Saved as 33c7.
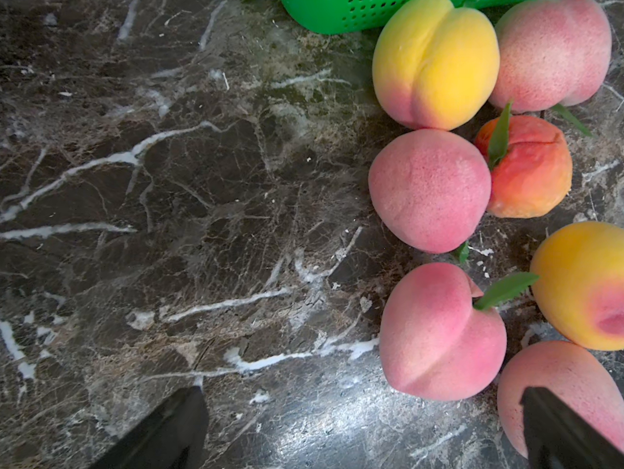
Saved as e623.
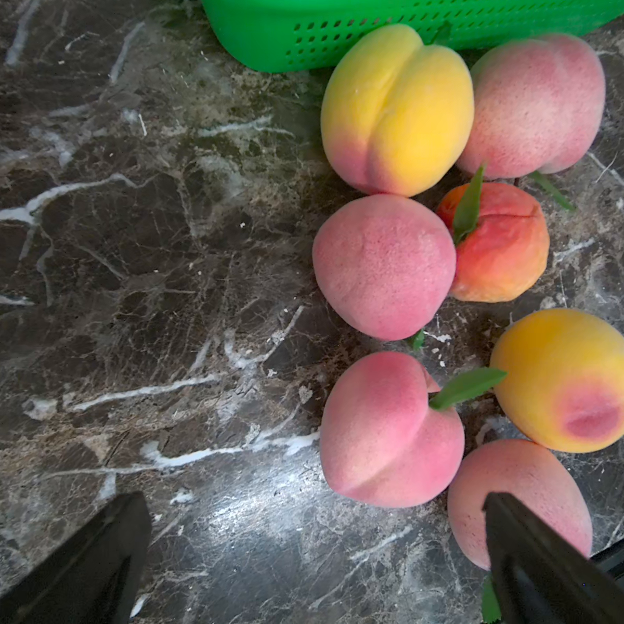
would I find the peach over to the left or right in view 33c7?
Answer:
right
